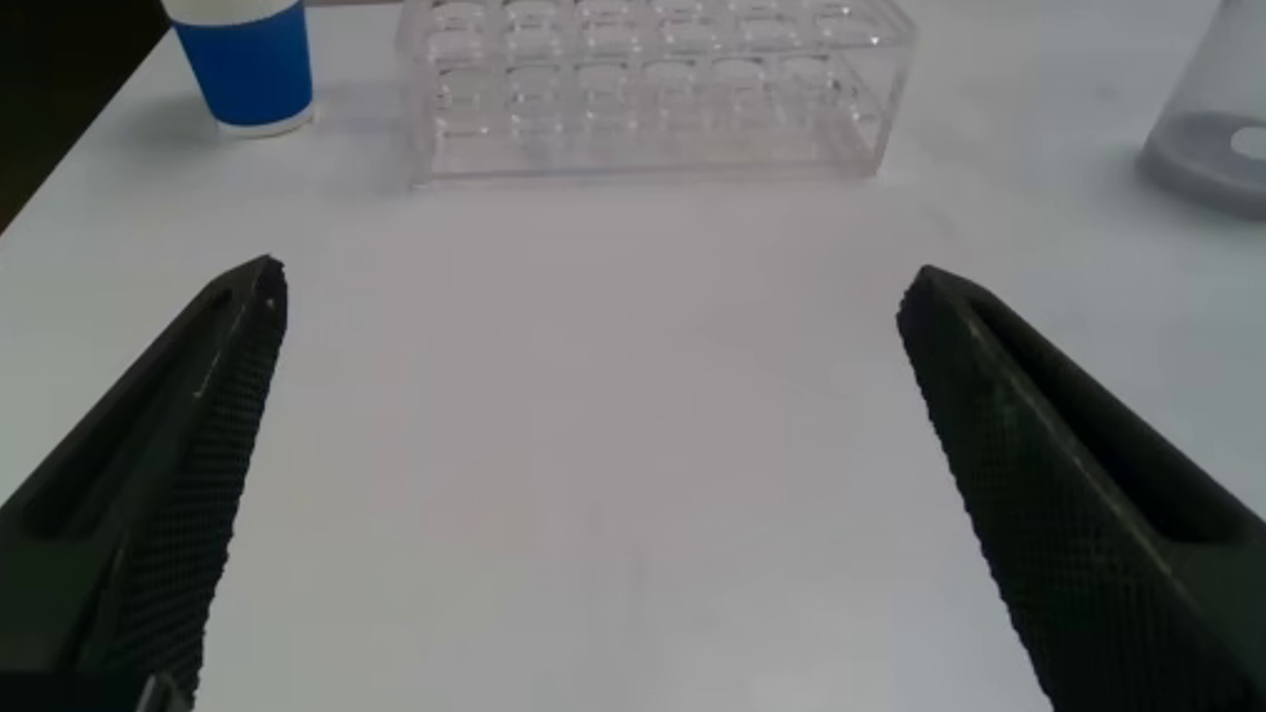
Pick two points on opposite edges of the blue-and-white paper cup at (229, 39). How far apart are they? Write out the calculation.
Actual size ≈ 6.4 cm
Edges: (182, 43), (306, 33)
Size in the image = √((306 − 182)² + (43 − 33)²) = 124 px
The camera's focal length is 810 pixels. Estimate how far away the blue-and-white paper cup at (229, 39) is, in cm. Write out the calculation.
Distance = focal length × actual size / size in the image = 810 × 6.4 / 124 = 41.8 cm
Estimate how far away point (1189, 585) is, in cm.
6.8
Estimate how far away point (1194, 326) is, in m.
0.32
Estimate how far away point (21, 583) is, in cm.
6.8
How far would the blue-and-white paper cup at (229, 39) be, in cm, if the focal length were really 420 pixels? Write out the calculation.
Distance = focal length × actual size / size in the image = 420 × 6.4 / 124 = 21.7 cm
